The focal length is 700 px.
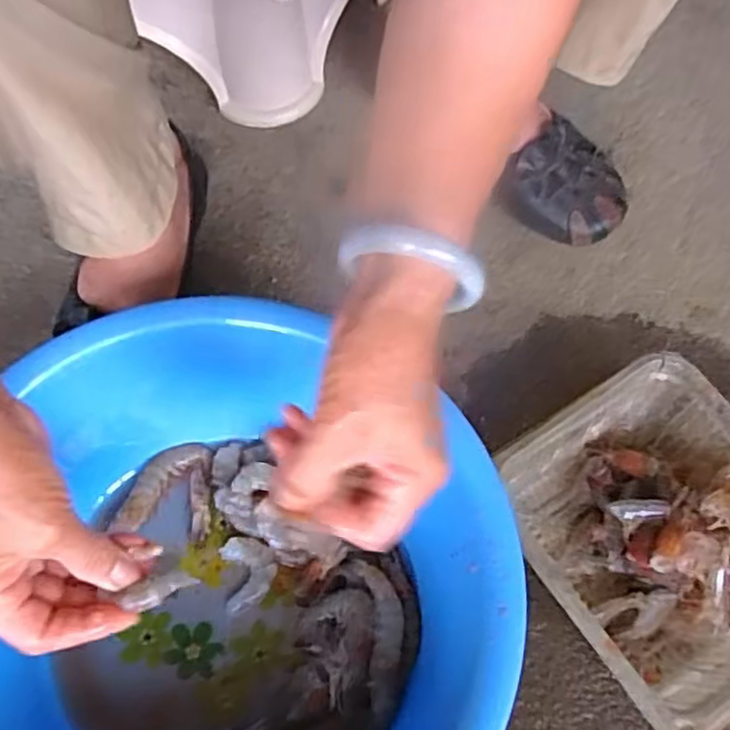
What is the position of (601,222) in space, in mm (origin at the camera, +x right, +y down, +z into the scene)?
(189, -112, 573)

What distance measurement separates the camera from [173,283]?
0.505 meters

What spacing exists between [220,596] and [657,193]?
1.574ft

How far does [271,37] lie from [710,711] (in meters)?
0.584

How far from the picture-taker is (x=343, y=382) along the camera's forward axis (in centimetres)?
29.9

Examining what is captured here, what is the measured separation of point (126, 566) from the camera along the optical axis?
0.344m

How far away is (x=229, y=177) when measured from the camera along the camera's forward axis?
0.618 m

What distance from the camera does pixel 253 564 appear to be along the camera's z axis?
458 millimetres

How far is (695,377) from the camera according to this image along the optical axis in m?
0.458

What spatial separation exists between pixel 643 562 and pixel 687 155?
0.369 metres

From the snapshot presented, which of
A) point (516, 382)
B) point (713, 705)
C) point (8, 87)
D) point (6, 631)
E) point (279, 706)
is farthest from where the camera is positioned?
point (516, 382)

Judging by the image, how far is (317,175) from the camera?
2.026ft

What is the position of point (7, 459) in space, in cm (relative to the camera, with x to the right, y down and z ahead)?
(-15.6, 4.2, 30.1)

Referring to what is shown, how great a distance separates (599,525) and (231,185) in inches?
15.90

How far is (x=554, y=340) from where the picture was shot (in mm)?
551

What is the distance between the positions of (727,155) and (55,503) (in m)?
0.594

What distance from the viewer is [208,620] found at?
17.74 inches

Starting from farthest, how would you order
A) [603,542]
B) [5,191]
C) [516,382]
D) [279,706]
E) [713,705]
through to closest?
[5,191], [516,382], [603,542], [279,706], [713,705]

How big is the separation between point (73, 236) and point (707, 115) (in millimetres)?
545

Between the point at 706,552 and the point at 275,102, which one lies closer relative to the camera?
the point at 706,552

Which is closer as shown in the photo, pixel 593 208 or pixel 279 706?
pixel 279 706

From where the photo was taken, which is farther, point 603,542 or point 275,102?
point 275,102

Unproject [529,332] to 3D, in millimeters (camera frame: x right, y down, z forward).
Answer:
(130, -24, 558)
